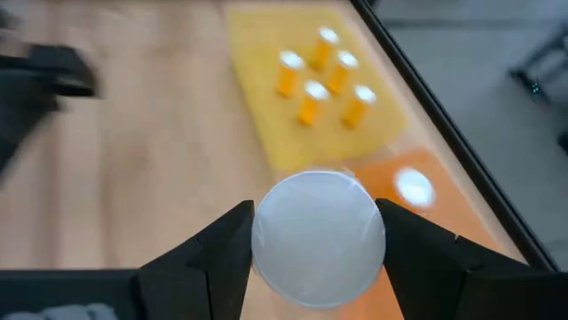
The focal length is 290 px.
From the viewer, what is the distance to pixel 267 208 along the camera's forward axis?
0.311 feet

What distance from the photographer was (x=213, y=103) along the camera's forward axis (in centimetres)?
40.8

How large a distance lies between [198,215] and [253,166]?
3.62 inches

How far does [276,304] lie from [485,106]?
7.351 feet

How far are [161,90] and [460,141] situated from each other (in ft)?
1.508

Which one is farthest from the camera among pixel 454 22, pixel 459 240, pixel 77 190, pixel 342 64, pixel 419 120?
pixel 454 22

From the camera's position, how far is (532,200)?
1.613m

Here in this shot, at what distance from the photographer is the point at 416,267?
0.250 feet

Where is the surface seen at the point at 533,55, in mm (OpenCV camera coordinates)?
(1929, -822, 2211)

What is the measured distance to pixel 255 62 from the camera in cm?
46.8

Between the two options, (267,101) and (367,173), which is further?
(267,101)

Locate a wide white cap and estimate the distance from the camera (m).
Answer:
(317,235), 0.091 m

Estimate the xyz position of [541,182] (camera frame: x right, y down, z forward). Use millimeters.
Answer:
(1536, 125, 1704)

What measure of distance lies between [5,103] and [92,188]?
14.5 cm

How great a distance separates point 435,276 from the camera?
6.9 centimetres

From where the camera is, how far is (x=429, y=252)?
7.0cm

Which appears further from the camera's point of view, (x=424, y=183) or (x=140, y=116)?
(x=140, y=116)

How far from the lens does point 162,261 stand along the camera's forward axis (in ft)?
0.201
